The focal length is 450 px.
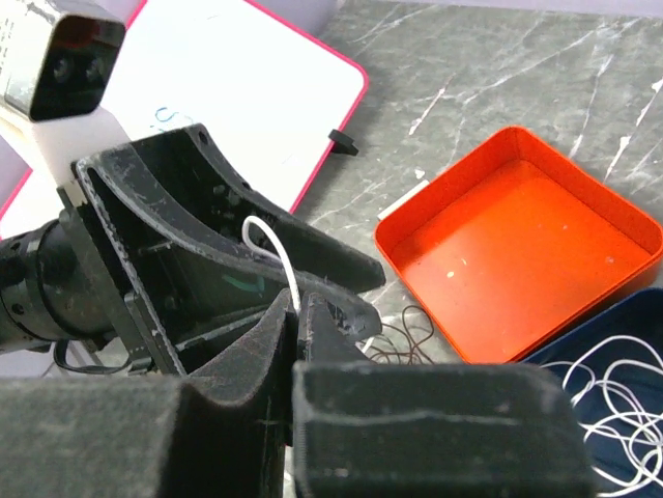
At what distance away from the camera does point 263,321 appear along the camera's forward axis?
112 mm

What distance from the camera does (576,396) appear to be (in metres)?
0.364

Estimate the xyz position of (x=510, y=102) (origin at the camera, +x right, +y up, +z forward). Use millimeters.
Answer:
(209, 172, 528)

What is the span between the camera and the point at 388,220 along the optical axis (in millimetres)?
463

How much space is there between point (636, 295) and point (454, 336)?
154 millimetres

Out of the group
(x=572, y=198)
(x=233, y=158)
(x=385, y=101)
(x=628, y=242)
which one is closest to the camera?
(x=628, y=242)

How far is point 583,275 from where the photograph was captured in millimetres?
408

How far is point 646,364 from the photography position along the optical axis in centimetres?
35.7

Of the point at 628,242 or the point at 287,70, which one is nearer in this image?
the point at 628,242

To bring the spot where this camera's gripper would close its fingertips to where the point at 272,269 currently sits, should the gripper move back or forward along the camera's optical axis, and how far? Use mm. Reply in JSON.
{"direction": "forward", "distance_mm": 21}

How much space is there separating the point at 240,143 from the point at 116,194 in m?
0.418

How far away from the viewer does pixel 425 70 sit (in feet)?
2.008

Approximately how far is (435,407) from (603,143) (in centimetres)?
51.7

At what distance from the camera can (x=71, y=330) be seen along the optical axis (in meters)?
0.194

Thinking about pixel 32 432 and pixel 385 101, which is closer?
pixel 32 432

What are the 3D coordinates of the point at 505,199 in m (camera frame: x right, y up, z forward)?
(0.181, 0.052, 0.474)

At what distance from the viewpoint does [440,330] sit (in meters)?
0.401

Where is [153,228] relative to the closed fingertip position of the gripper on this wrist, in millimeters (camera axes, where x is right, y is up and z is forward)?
(-54, 25, 8)

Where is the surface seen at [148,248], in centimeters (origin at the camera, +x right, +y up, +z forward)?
(-6.9, 0.0, 16.7)

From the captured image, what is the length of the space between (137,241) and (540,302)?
1.197 feet

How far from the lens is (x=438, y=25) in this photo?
64.0 centimetres

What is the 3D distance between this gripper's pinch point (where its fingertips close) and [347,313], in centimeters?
3.7

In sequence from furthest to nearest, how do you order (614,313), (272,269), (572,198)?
1. (572,198)
2. (614,313)
3. (272,269)

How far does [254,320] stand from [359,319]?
43mm

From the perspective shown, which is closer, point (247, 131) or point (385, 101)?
point (247, 131)

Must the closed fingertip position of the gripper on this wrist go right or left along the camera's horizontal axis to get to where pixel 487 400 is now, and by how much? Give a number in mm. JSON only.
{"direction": "right", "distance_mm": 21}

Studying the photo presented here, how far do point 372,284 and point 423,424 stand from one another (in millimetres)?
181
